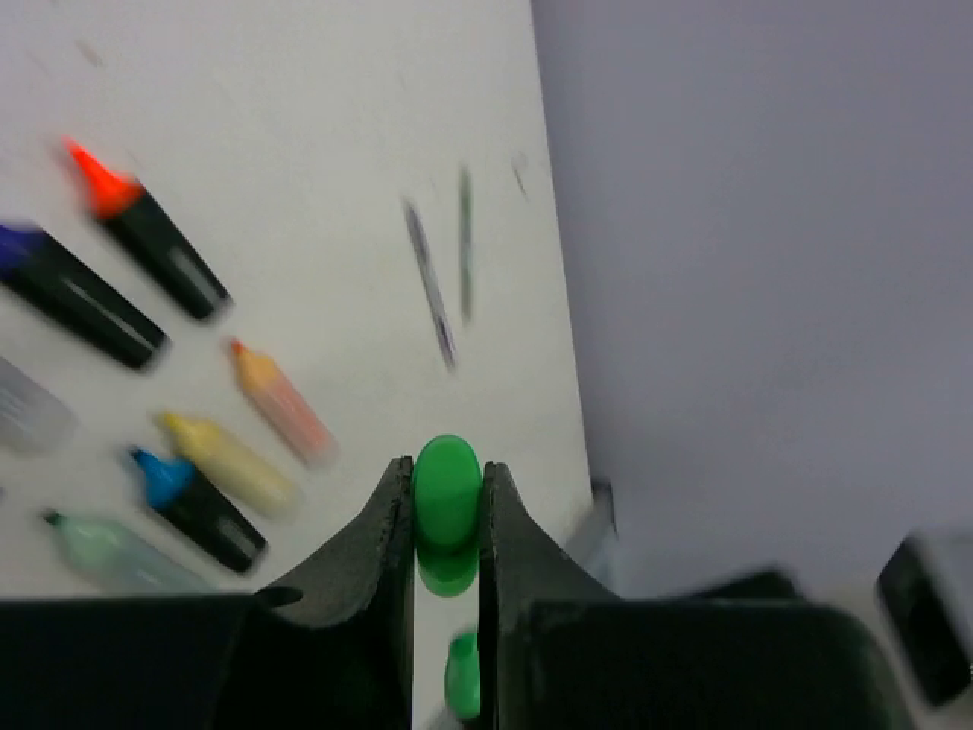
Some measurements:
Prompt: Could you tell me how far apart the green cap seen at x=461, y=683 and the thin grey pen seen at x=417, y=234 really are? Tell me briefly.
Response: I get 0.373 m.

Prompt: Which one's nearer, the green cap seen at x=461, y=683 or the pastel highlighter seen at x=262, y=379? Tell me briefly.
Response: the green cap

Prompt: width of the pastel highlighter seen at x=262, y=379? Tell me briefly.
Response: 0.023 m

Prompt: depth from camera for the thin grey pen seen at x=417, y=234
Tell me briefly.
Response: About 0.483 m.

